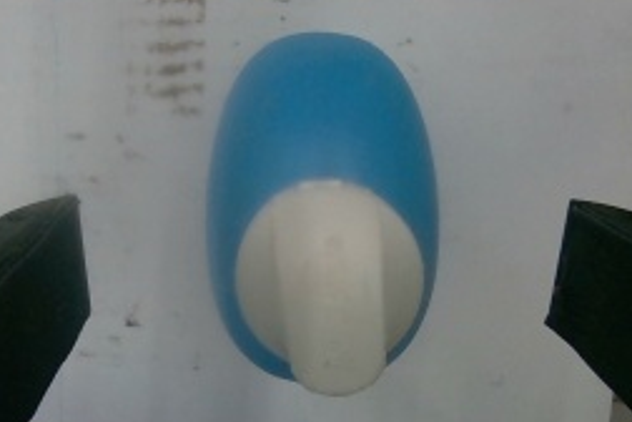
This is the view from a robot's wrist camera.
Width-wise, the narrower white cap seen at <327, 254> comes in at 3.2 centimetres.
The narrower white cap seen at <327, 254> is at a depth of 8.8 centimetres.
